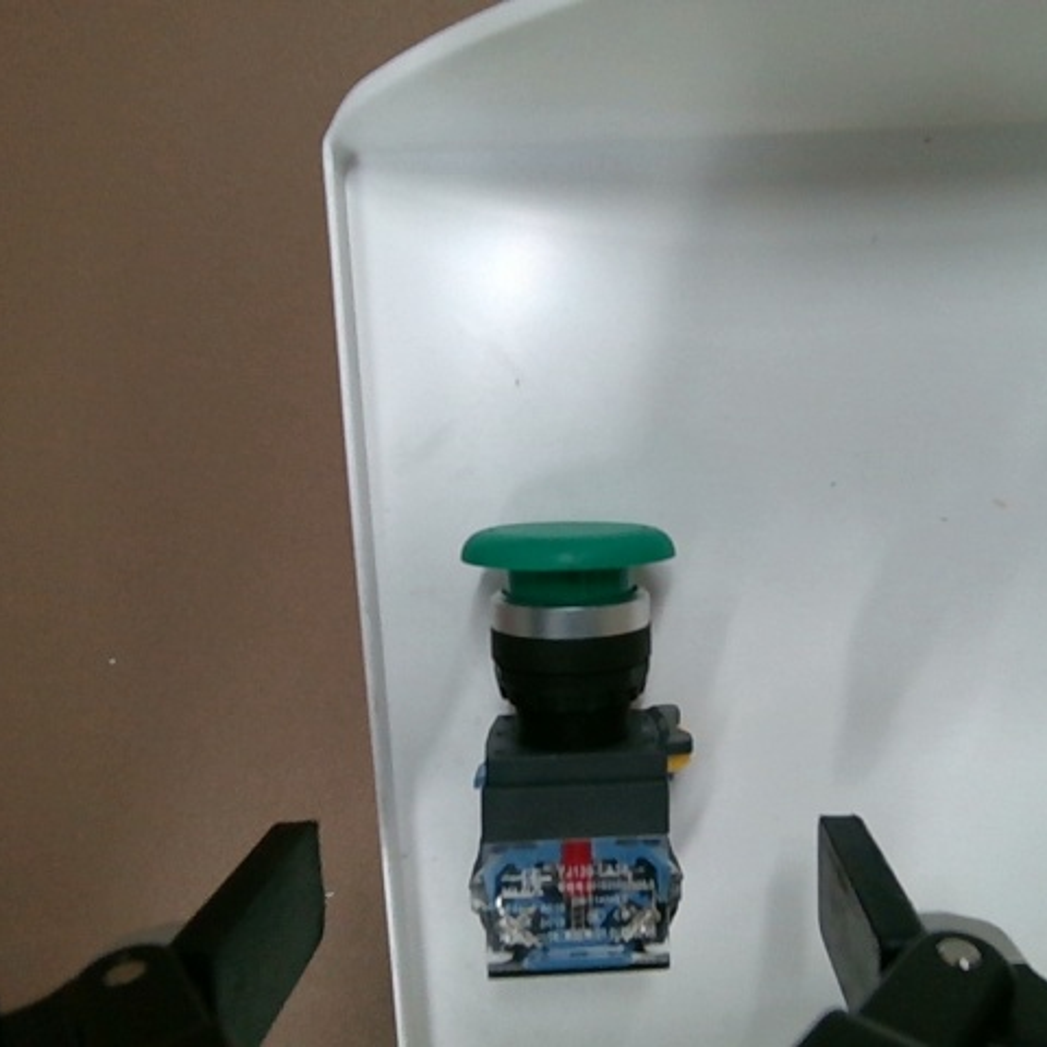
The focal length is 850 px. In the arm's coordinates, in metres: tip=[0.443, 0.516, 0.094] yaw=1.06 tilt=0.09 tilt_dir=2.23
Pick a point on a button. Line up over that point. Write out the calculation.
Button: at (566, 723)
Where the gripper would land: (569, 834)
Gap right in the picture ~ 0.001 m
Gap up in the picture ~ 0.027 m
Picture right, in the arm's axes = (cos(yaw), sin(yaw)) = (cos(1.06), sin(1.06)) = (0.489, 0.872)
Picture up, in the arm's axes = (-sin(yaw), cos(yaw)) = (-0.872, 0.489)
Move = gap right * picture right + gap up * picture up = 0.001 * (0.489, 0.872) + 0.027 * (-0.872, 0.489) = (-0.023, 0.014) m
Goal = tip + move = (0.443, 0.516) + (-0.023, 0.014) = (0.420, 0.530) m
Length of the move = sqrt((-0.023)**2 + 0.014**2) = 0.027 m
Lined up before moving (within 0.02 m)? 0.027 >= 0.02, so no
